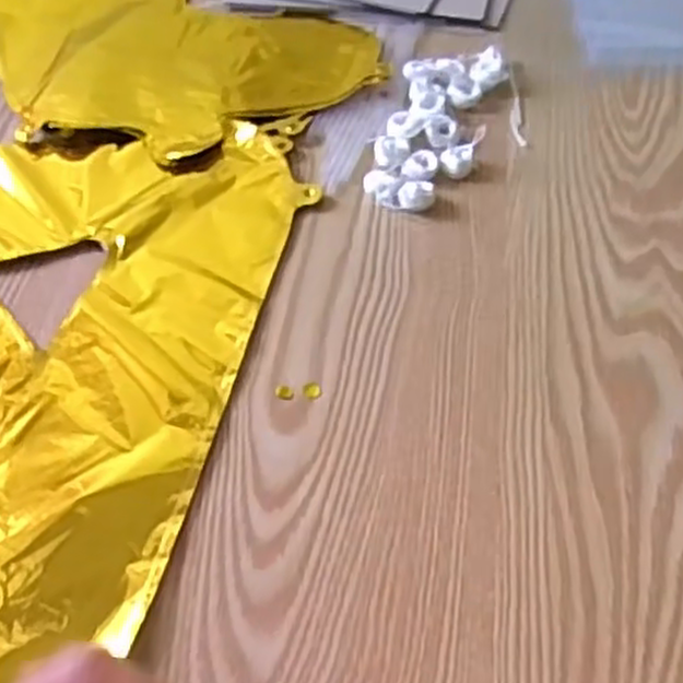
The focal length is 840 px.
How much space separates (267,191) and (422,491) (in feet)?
0.699

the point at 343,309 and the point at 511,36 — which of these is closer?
the point at 343,309

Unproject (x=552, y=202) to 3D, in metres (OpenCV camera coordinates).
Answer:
(0.124, -0.083, 0.513)

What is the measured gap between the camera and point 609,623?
36.0cm

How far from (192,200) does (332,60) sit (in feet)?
0.527

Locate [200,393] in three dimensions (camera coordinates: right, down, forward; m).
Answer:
(-0.071, 0.027, 0.422)

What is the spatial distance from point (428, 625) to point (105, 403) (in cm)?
18.5

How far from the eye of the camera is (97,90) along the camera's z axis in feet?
1.854

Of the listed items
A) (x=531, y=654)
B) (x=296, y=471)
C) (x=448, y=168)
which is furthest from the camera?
(x=448, y=168)

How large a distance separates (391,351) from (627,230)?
16.1cm

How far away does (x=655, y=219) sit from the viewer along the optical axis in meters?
0.505

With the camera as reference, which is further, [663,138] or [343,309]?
[663,138]

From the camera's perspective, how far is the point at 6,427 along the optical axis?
40.4 cm

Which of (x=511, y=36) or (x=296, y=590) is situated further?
(x=511, y=36)

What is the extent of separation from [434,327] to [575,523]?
0.404 ft

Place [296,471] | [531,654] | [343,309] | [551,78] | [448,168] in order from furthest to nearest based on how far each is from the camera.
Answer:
[551,78] → [448,168] → [343,309] → [296,471] → [531,654]

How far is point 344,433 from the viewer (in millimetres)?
412

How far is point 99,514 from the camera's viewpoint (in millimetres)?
377

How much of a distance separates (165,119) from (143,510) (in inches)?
11.02

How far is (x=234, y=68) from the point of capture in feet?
1.910

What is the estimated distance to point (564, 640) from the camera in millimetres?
355

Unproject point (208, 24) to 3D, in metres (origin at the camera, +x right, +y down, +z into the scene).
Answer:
(-0.100, -0.237, 0.618)

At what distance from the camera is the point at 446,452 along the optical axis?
406mm
